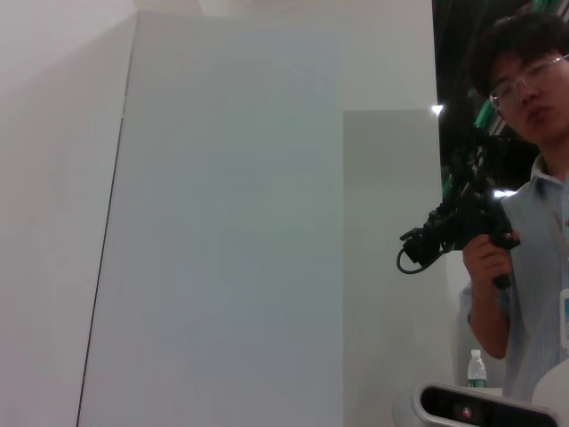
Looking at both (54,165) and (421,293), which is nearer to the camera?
(54,165)

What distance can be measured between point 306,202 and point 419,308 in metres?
0.495

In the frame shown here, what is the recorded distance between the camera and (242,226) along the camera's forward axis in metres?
0.860

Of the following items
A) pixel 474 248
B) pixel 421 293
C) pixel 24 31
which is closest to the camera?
pixel 24 31

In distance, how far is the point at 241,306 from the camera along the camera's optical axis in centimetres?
81.9

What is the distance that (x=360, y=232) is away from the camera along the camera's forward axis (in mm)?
1261

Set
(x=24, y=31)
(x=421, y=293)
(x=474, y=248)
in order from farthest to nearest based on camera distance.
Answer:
1. (x=421, y=293)
2. (x=474, y=248)
3. (x=24, y=31)

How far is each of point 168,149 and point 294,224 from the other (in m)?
0.246

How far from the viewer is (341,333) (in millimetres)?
812

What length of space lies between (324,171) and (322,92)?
14.7 cm

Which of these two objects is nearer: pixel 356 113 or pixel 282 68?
pixel 282 68

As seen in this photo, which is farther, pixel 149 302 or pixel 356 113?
pixel 356 113

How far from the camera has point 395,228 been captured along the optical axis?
1269 mm

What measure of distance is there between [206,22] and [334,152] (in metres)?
0.340

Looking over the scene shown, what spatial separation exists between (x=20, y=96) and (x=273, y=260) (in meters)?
0.414

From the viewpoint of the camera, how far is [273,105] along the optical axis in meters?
0.930

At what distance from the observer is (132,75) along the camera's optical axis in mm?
942

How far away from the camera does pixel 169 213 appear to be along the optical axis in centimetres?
86.8

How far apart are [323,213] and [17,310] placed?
17.98 inches

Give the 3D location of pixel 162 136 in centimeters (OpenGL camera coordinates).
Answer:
(-19.5, 13.3, -91.0)

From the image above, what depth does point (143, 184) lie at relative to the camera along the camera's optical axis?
883 mm

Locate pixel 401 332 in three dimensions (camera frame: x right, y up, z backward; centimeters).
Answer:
(27.1, -25.8, -120.3)

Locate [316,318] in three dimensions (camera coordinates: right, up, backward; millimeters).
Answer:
(56, -155, -813)
